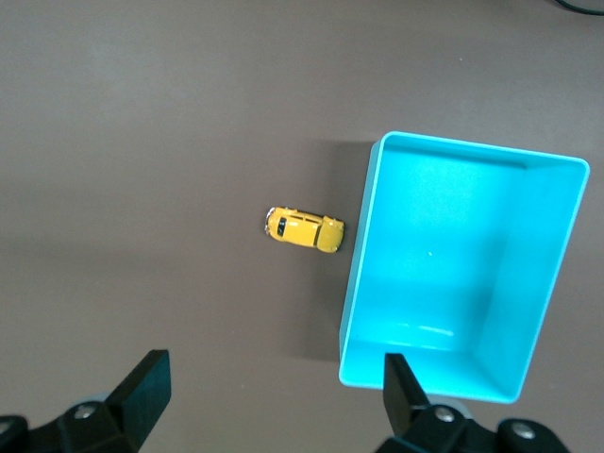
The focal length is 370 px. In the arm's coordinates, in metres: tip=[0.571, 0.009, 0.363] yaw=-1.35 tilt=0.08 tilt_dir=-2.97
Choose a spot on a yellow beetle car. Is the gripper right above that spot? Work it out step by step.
Yellow beetle car: pixel (296, 226)
Where the gripper would land: (294, 222)
Offset right in the picture ≈ 0.003 m
Offset up in the picture ≈ -0.006 m
Picture right, in the arm's axes = (cos(yaw), sin(yaw)) = (cos(-1.35), sin(-1.35)) = (0.219, -0.976)
Picture up, in the arm's axes = (-sin(yaw), cos(yaw)) = (0.976, 0.219)
Move = offset right · picture right + offset up · picture up = 0.003 · (0.219, -0.976) + (-0.006) · (0.976, 0.219) = (-0.005, -0.004) m
Target = tip + move = (0.571, 0.009) + (-0.005, -0.004) = (0.566, 0.005) m
Length of the move = √((-0.005)² + (-0.004)²) = 0.006 m
Lined up (within 0.02 m)? 0.006 < 0.02, so yes
